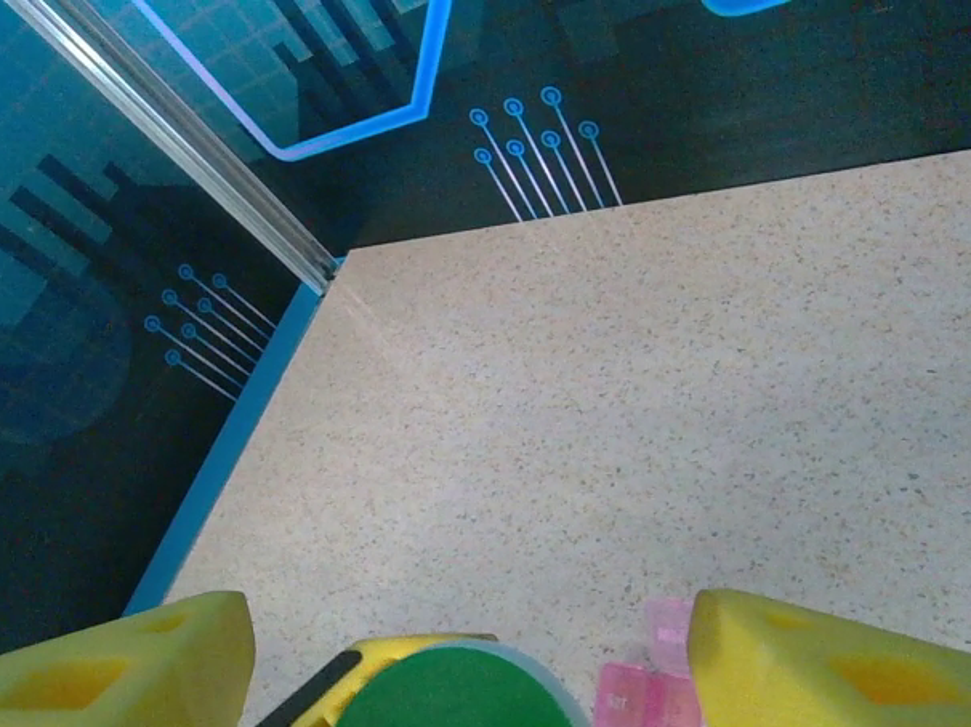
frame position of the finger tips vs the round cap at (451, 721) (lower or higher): Higher.
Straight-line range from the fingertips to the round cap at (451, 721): 1.3 centimetres.
